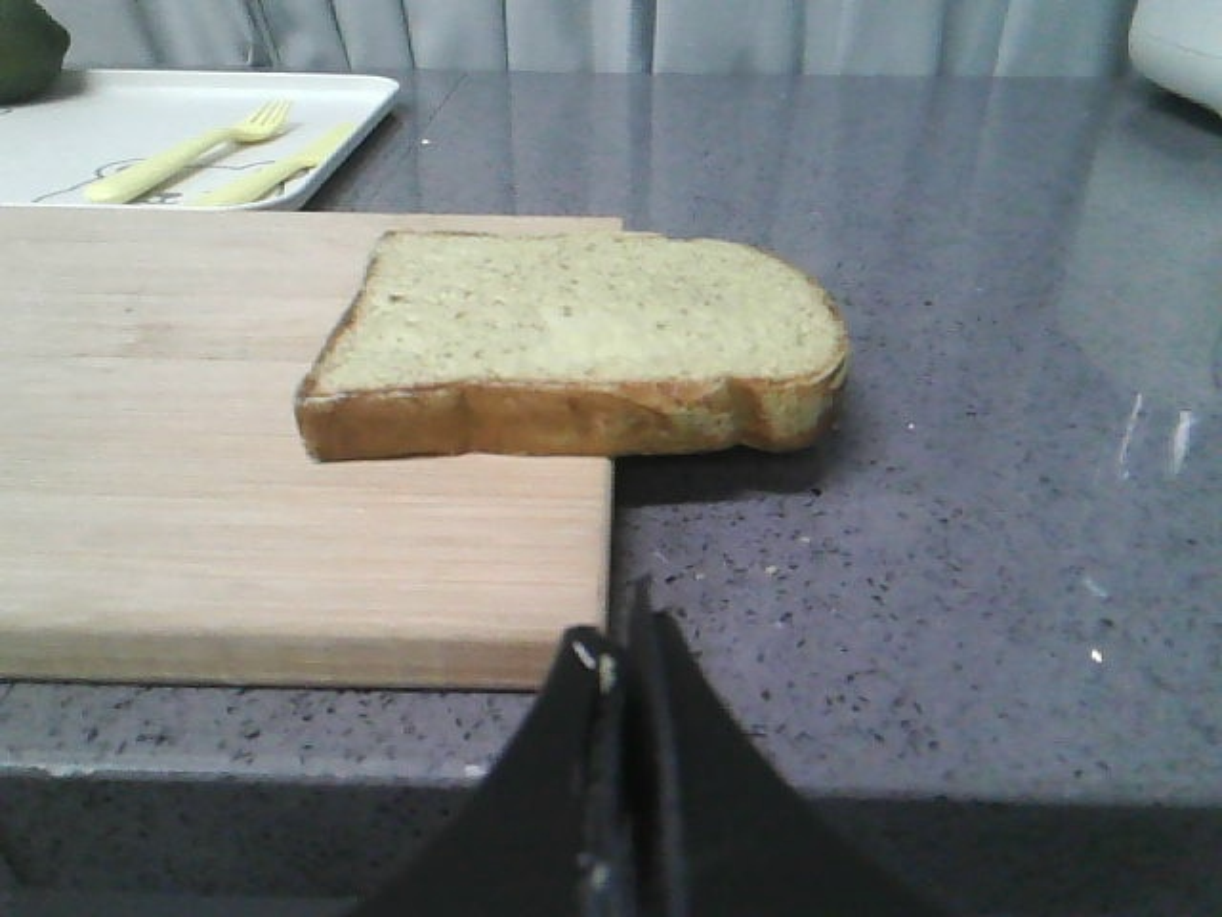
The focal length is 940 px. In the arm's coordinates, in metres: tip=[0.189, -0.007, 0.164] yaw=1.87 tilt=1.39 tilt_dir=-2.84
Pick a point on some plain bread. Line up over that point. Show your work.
Plain bread: at (575, 342)
Where the gripper would land: below the image
Error right in the image ≈ -0.012 m
Error up in the image ≈ 0.144 m
Image right, in the arm's axes = (cos(yaw), sin(yaw)) = (cos(1.87), sin(1.87)) = (-0.295, 0.956)
Image up, in the arm's axes = (-sin(yaw), cos(yaw)) = (-0.956, -0.295)
Move = error right × image right + error up × image up = -0.012 × (-0.295, 0.956) + 0.144 × (-0.956, -0.295) = (-0.134, -0.054) m
New position = tip + move = (0.189, -0.007) + (-0.134, -0.054) = (0.055, -0.061) m
Distance to move = √((-0.134)² + (-0.054)²) = 0.144 m
Lined up before moving (within 0.02 m)? 0.144 ≥ 0.02, so no
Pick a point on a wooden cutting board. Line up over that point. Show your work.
Wooden cutting board: at (231, 480)
Where the gripper would land: below the image
Error right in the image ≈ -0.093 m
Error up in the image ≈ 0.104 m
Image right, in the arm's axes = (cos(yaw), sin(yaw)) = (cos(1.87), sin(1.87)) = (-0.295, 0.956)
Image up, in the arm's axes = (-sin(yaw), cos(yaw)) = (-0.956, -0.295)
Move = error right × image right + error up × image up = -0.093 × (-0.295, 0.956) + 0.104 × (-0.956, -0.295) = (-0.072, -0.120) m
New position = tip + move = (0.189, -0.007) + (-0.072, -0.120) = (0.117, -0.127) m
Distance to move = √((-0.072)² + (-0.120)²) = 0.140 m
Lined up before moving (within 0.02 m)? 0.140 ≥ 0.02, so no
